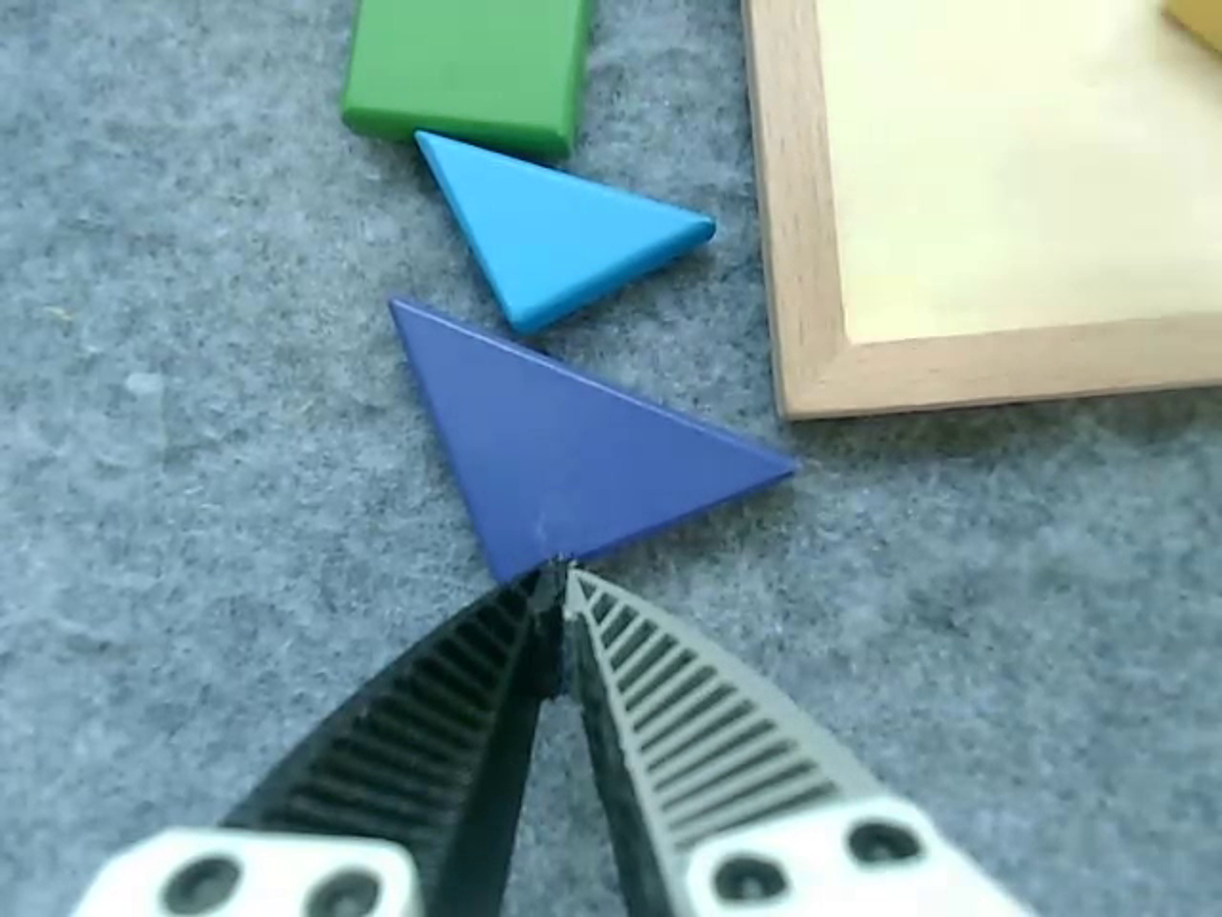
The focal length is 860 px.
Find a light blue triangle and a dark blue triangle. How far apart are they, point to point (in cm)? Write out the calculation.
Light blue triangle: at (554, 239), depth ≈ 12.7 cm
Dark blue triangle: at (573, 449), depth ≈ 12.4 cm
Offset across the image ≈ 3.1 cm
Depth offset = 12.7 - 12.4 = 0.3 cm
Straight-line distance = sqrt(offset across the image^2 + depth offset^2) = sqrt(3.1^2 + 0.3^2) = 3.1 cm
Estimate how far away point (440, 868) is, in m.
0.08
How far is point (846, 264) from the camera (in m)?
0.13
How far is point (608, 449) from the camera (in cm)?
12.4
